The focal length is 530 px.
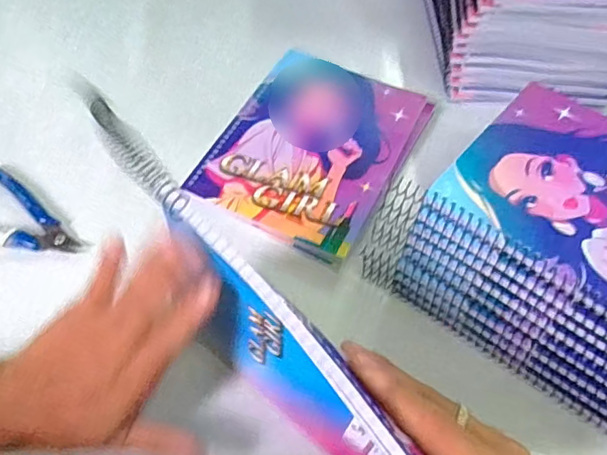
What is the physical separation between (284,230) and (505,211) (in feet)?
0.527

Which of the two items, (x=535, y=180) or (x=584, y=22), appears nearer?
(x=535, y=180)

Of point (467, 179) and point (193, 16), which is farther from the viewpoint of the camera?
point (193, 16)

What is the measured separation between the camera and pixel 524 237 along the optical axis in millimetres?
325

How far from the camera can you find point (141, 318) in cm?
29.5

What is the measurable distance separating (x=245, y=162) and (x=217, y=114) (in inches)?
3.29

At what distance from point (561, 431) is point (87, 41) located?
55.1cm

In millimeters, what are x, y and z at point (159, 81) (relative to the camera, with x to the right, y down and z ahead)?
(-145, -146, 527)

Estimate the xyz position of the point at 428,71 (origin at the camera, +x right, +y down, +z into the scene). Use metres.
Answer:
(0.126, -0.159, 0.541)

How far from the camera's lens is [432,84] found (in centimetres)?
53.0

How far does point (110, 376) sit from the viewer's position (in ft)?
0.973

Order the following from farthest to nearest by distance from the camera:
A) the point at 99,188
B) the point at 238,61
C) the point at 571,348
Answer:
the point at 238,61 → the point at 99,188 → the point at 571,348

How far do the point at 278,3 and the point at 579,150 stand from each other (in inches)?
14.81

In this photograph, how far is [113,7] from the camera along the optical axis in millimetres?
582

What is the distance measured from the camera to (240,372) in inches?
13.91

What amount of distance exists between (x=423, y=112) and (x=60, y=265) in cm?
33.9

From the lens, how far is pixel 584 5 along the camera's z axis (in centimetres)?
43.4

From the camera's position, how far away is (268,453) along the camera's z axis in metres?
0.346

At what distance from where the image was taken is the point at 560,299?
12.53 inches

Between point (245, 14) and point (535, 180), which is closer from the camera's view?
point (535, 180)

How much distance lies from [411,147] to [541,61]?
0.144 metres

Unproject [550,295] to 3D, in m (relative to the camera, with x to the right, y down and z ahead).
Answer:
(0.147, 0.040, 0.320)

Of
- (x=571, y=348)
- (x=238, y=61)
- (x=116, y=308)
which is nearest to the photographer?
(x=116, y=308)
